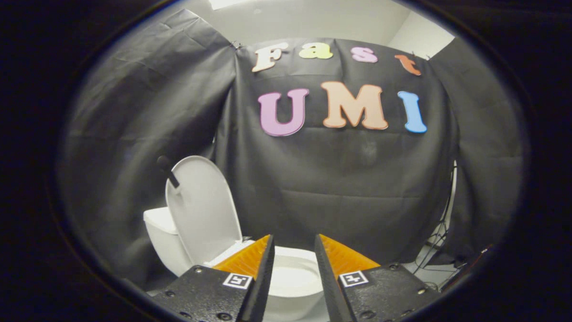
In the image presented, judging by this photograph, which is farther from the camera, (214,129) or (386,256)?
(214,129)

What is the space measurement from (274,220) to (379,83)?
3.423 feet

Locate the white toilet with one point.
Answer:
(294, 283)

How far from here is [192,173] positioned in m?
0.484

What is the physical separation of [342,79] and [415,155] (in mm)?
625

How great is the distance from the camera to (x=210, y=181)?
22.51 inches

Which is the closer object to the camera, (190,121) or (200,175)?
(200,175)

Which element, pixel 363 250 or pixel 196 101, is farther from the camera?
pixel 196 101

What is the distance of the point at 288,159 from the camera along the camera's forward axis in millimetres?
732

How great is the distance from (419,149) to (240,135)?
3.182 ft

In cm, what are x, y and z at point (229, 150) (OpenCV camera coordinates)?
(-32.6, -6.8, 85.2)

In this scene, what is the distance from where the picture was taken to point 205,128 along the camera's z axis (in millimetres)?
792

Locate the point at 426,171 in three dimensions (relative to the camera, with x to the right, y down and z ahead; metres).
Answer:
(0.678, 0.050, 0.510)

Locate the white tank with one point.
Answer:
[160, 230]

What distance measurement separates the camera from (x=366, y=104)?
2.175ft

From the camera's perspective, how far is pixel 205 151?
0.799 meters

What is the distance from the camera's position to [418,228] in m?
0.484

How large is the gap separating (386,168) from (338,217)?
1.093 feet

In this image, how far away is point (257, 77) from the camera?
0.922 m
